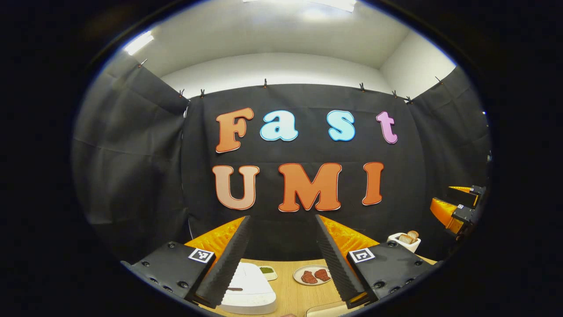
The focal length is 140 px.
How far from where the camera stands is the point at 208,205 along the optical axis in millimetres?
881

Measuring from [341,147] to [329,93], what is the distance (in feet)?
1.641

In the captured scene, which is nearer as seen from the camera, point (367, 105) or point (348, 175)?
point (348, 175)

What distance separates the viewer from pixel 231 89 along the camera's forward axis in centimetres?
102.9

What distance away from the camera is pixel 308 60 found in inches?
49.21

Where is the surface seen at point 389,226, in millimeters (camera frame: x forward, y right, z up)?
(556, 638, -443)

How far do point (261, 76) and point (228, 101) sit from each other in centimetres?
49.3

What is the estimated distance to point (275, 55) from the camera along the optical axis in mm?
1230

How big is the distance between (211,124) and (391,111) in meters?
1.418

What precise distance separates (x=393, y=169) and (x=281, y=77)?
1.319 meters

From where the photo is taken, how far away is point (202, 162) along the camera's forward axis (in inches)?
36.20

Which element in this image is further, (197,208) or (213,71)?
(213,71)

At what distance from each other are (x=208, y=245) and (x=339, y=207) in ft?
2.472

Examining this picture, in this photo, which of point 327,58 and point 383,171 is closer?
point 383,171

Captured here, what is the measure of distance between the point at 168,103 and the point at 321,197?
134.0 centimetres

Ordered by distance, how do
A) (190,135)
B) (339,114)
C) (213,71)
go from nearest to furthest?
1. (339,114)
2. (190,135)
3. (213,71)

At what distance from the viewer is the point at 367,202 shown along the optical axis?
66.3 centimetres

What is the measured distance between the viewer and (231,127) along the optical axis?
924 millimetres

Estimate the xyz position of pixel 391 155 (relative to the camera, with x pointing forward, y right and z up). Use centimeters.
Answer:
(70.2, 71.0, 4.1)

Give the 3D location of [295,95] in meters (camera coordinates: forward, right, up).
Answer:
(0.923, 0.105, 0.539)

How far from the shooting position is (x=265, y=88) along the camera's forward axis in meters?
0.976

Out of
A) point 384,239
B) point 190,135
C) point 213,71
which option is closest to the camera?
point 384,239

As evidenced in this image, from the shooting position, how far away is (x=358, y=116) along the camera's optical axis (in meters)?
0.807
